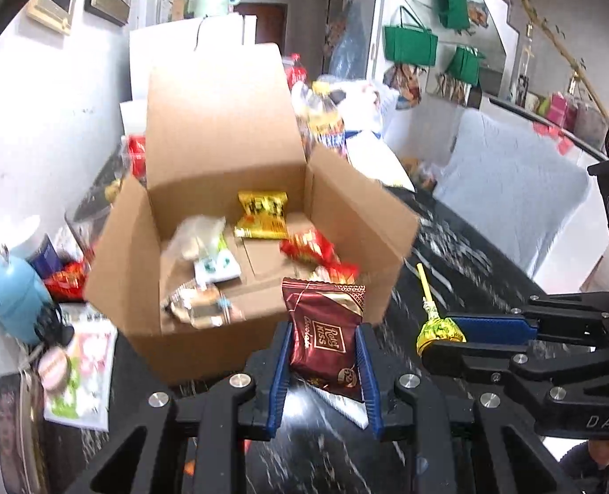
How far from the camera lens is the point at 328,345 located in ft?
0.358

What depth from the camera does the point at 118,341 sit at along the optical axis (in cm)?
23.4

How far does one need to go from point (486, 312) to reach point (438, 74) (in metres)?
2.539

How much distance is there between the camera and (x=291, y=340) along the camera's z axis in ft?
0.357

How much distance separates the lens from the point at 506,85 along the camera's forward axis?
1.263 metres

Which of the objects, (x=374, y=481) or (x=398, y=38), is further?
(x=398, y=38)

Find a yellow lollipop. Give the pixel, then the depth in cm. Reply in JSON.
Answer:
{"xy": [438, 336], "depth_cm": 11.8}

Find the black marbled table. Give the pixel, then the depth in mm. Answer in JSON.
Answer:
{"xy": [332, 469], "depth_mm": 160}

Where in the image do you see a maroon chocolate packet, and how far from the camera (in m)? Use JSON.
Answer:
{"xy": [325, 336], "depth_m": 0.112}

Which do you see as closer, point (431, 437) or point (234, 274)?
point (431, 437)

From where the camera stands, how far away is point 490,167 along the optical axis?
0.614m

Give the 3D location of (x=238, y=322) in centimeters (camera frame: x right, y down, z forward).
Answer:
(-4.5, 5.1, 17.5)

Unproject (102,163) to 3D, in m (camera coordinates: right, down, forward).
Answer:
(-0.642, -0.270, 0.657)

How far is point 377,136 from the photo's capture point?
0.643 metres

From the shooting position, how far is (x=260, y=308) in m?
0.287

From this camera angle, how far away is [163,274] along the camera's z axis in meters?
0.317

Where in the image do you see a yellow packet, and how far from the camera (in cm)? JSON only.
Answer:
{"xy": [263, 215], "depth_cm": 36.9}

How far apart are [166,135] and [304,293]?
1.097ft

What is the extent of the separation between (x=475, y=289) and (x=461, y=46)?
2.531 meters

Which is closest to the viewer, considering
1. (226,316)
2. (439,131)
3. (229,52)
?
(226,316)

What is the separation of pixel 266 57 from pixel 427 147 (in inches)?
88.29
